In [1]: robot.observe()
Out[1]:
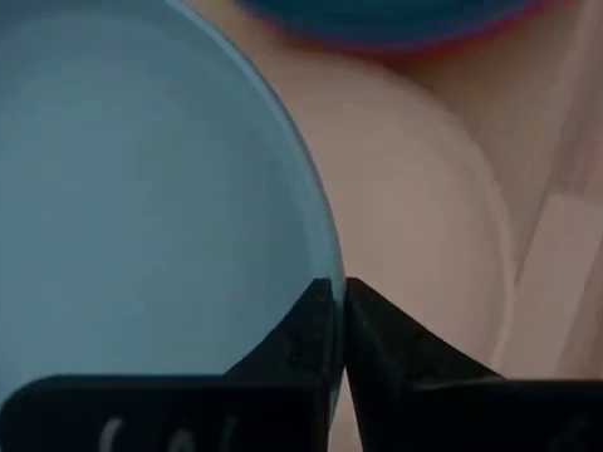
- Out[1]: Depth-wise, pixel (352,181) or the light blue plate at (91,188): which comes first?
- the light blue plate at (91,188)
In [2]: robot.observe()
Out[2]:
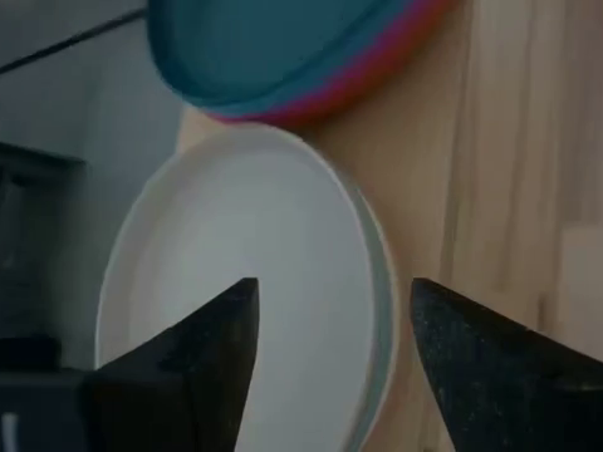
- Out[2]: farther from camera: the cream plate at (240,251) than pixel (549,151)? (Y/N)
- N
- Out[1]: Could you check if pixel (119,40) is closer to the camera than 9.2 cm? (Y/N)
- N
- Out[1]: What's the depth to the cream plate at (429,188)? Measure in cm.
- approx. 31.4 cm
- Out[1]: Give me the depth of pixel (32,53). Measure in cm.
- approx. 13.1 cm
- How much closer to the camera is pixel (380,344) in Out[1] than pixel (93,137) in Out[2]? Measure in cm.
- 206.1 cm
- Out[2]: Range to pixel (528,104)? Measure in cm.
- approx. 29.0 cm
